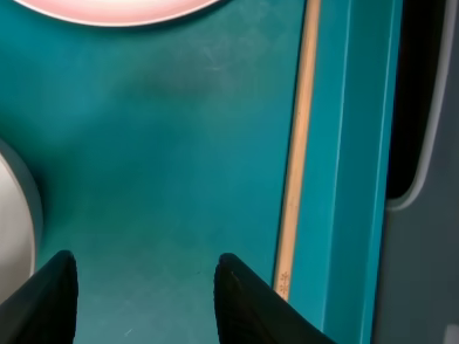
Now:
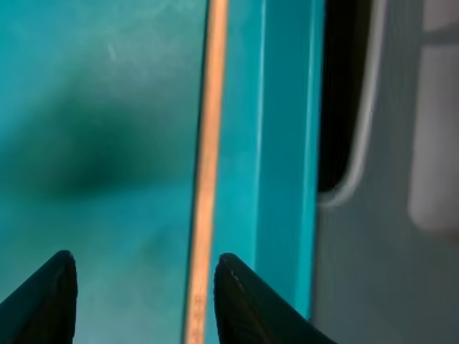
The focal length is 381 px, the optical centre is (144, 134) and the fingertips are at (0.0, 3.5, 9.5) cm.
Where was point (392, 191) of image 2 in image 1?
[448, 201]
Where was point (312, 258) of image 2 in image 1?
[379, 252]
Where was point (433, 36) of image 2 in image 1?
out of view
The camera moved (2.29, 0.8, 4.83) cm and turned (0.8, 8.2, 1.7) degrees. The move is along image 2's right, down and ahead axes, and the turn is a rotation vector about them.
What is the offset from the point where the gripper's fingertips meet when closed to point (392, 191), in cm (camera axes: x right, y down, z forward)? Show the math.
Match in image 1: (448, 201)
Lens distortion: small, but the parallax is too slight for a reliable depth
Estimated depth ≈ 10.9 cm
Right of the camera = (x − centre x) × depth ÷ focal length = (392 − 144) × 10.9 ÷ 381 = 7.1 cm
Down from the camera = (y − centre y) × depth ÷ focal length = (191 − 134) × 10.9 ÷ 381 = 1.6 cm
Offset = (right, down, depth) − fingertips = (7.1, 1.6, 10.9) − (0.0, 3.5, 9.5) = (7.1, -1.9, 1.4) cm
Would closing now pinch that exact spot? no
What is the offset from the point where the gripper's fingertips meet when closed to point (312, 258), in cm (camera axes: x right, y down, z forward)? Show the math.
Match in image 1: (379, 252)
Lens distortion: small
Without the rotation = (379, 252) rotated by (-0.8, -8.2, -1.7) degrees = (313, 243)
Shift in y = 243 − 258 = -15 px
Pixels from centre = 243 − 134 = 109 px
Depth = (focal length × move down − pixels from centre × move ahead) ÷ shift = (381 × 0.8 − 109 × 4.83) ÷ (-15) = (304.8 − 526.47) ÷ (-15) = -221.67 ÷ (-15) = 14.8 cm
Right of the camera = (x − centre x) × depth ÷ focal length = (312 − 144) × 14.8 ÷ 381 = 6.5 cm
Down from the camera = (y − centre y) × depth ÷ focal length = (258 − 134) × 14.8 ÷ 381 = 4.8 cm
Offset = (right, down, depth) − fingertips = (6.5, 4.8, 14.8) − (0.0, 3.5, 9.5) = (6.5, 1.3, 5.3) cm
Would closing now pinch that exact spot? no
